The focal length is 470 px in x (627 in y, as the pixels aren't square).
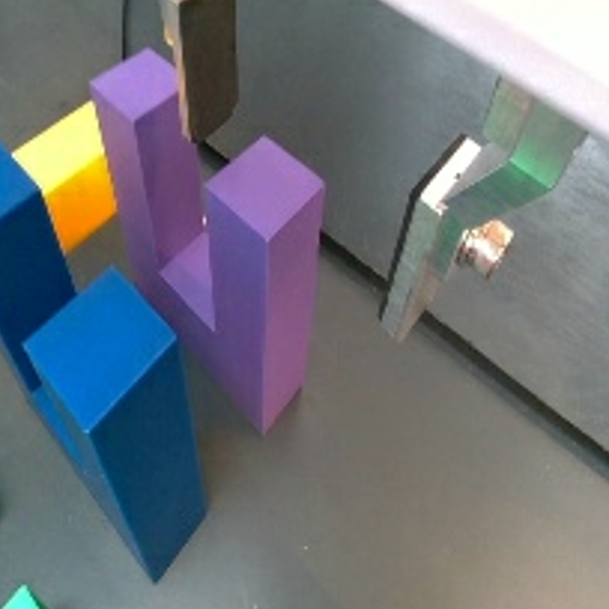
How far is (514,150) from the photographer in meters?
0.10

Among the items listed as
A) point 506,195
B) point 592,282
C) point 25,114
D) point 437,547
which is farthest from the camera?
point 25,114

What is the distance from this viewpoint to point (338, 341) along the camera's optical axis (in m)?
0.26

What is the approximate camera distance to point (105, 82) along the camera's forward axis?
184mm

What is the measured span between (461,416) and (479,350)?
2.8 cm

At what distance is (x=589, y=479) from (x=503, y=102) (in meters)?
0.18

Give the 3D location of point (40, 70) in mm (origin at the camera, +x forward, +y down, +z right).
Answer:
(304, -121, -182)

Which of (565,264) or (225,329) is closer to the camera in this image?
(225,329)

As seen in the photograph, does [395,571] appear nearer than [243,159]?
No

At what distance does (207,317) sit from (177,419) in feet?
0.23

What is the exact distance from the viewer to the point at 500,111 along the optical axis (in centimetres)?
10.4

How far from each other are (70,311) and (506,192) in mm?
113

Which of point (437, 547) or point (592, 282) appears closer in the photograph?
point (437, 547)

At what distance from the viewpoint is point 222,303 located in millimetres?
190

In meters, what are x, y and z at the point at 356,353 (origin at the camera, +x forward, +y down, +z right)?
(0.254, 0.020, 0.027)

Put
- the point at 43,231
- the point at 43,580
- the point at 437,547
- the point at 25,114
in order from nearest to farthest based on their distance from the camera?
the point at 43,231 → the point at 43,580 → the point at 437,547 → the point at 25,114

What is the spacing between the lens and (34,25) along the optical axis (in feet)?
0.99

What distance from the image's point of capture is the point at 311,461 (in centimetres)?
22.2

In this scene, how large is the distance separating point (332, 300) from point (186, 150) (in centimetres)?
10.8

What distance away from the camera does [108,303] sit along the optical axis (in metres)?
0.13

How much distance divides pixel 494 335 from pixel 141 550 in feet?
0.60

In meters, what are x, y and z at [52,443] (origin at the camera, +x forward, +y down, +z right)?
(0.212, 0.050, -0.120)

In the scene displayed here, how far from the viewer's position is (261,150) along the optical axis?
17.0 cm
